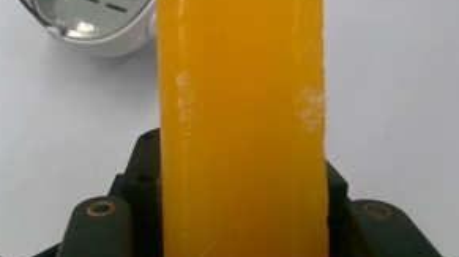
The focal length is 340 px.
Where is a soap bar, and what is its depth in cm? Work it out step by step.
Location: (240, 22)
Opposite edges: (162, 167), (323, 163)
Size in pixels = √((323 - 162)² + (167 - 163)²) = 161 px
True size ≈ 3.5 cm
Depth = focal length × true size / size in pixels = 340 × 3.5 / 161 = 7.4 cm
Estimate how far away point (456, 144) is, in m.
0.210
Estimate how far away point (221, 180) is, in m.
0.072
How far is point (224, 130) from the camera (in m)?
0.072
